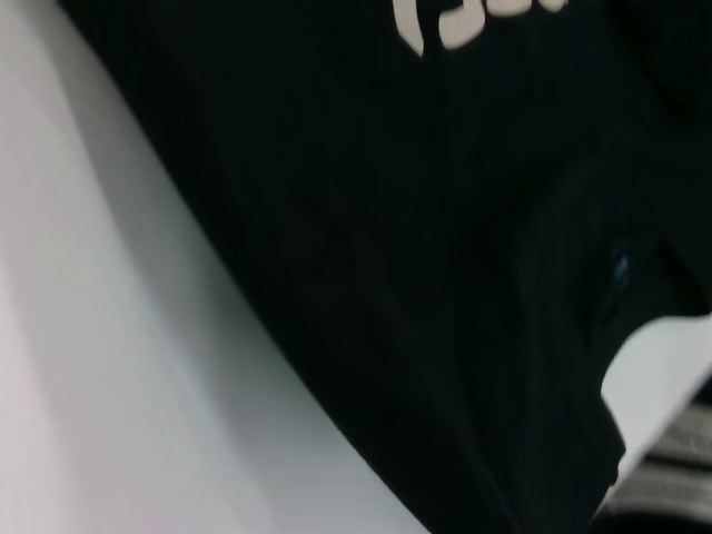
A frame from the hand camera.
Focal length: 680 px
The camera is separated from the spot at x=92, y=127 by 18.6 cm.
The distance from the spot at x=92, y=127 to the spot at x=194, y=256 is 4.5 cm.
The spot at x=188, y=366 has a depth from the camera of 20.1 cm.
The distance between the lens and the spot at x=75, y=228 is 18.2 cm.
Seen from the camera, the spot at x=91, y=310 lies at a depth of 18.3 cm.
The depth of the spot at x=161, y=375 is 19.5 cm.
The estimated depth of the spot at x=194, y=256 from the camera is 20.4 cm.
